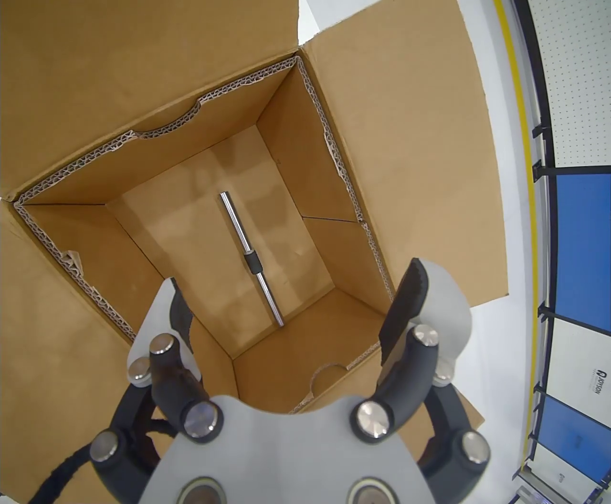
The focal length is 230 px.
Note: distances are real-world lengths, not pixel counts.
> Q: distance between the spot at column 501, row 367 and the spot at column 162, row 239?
about 2.98 meters
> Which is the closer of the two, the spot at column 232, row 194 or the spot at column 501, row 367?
the spot at column 232, row 194
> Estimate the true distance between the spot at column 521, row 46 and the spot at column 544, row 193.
about 1.06 meters
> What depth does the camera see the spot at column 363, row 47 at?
about 0.16 meters
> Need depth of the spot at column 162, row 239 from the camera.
about 0.30 meters
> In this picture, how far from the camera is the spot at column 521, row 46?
about 1.31 meters
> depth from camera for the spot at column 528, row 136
about 1.55 meters
